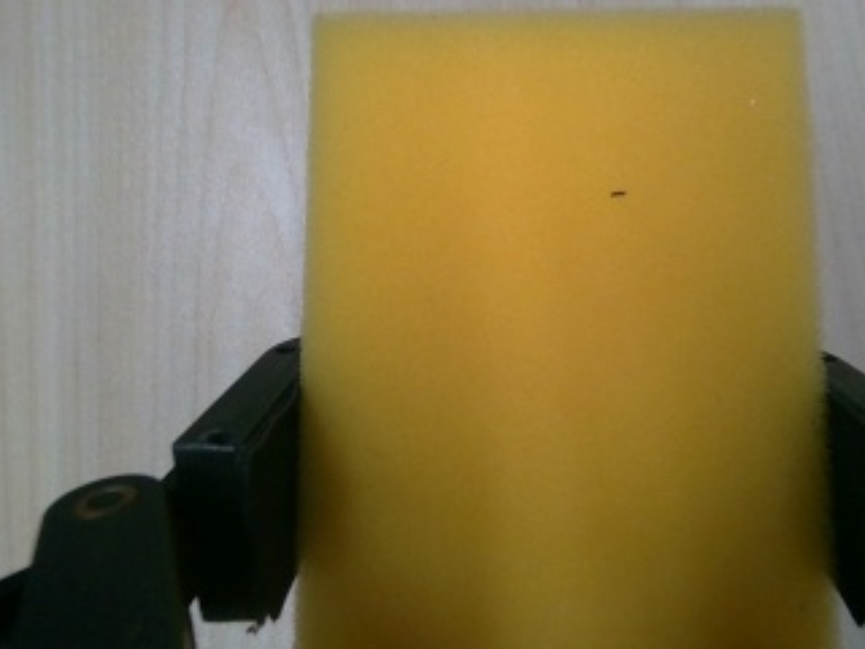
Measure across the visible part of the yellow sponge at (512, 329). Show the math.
Physical size ~ 6.6 cm
Opposite edges: (304, 329), (814, 329)
Size in pixels = 814 - 304 = 510 px
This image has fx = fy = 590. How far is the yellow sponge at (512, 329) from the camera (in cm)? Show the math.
Distance from the camera = focal length * physical size / size in pixels = 590 * 6.6 / 510 = 7.6 cm
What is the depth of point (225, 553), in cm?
6.7
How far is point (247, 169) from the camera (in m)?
0.132
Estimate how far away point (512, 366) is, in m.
0.073
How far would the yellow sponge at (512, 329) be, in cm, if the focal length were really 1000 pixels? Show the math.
Distance from the camera = focal length * physical size / size in pixels = 1000 * 6.6 / 510 = 12.9 cm
